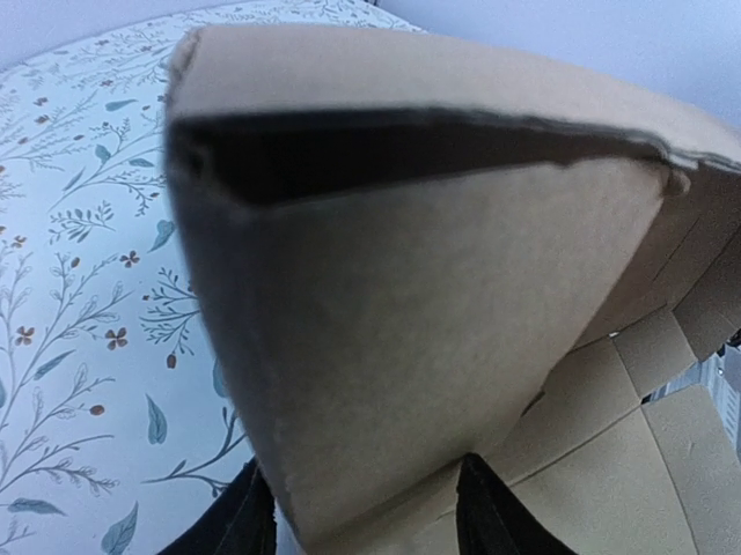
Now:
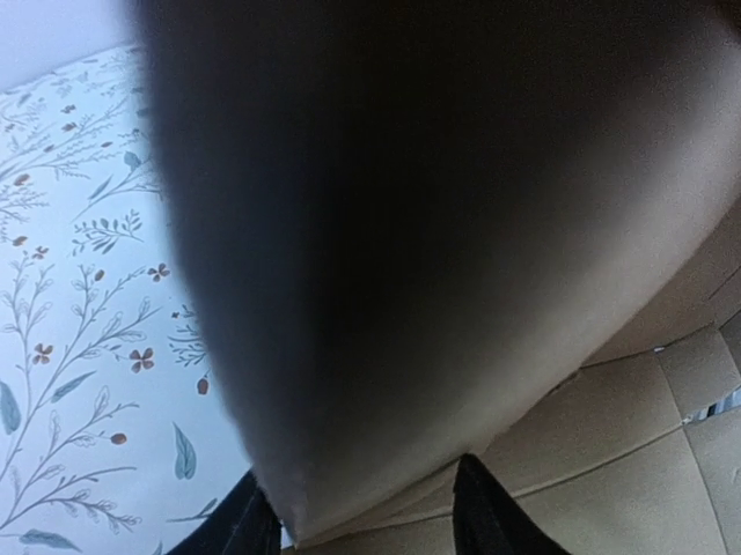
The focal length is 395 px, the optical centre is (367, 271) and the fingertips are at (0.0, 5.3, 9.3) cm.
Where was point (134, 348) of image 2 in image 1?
[109, 328]
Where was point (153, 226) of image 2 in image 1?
[124, 216]
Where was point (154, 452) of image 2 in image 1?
[129, 421]
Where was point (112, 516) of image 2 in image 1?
[93, 480]
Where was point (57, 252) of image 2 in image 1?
[34, 241]
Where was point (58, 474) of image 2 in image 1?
[42, 445]
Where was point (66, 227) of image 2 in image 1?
[42, 217]
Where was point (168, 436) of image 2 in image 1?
[141, 406]
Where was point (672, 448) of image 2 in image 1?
[631, 427]
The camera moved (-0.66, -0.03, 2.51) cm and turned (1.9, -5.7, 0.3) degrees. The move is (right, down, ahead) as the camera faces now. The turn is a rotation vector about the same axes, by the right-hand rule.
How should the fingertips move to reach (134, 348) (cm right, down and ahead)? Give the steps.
Same point in image 1: (109, 328)
Lens distortion: too large to triangulate
Estimated depth ≈ 17.6 cm
Right of the camera ≈ -11.9 cm
Down from the camera ≈ 3.9 cm
Offset = (right, down, depth) - fingertips = (-11.9, 3.9, 17.6) - (0.0, 5.3, 9.3) = (-11.9, -1.4, 8.3) cm
Would closing now pinch that exact spot? no
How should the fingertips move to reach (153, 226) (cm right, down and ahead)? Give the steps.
Same point in image 1: (124, 216)
Lens distortion: too large to triangulate
Estimated depth ≈ 22.5 cm
Right of the camera ≈ -13.6 cm
Down from the camera ≈ -2.9 cm
Offset = (right, down, depth) - fingertips = (-13.6, -2.9, 22.5) - (0.0, 5.3, 9.3) = (-13.6, -8.2, 13.2) cm
Would closing now pinch that exact spot? no
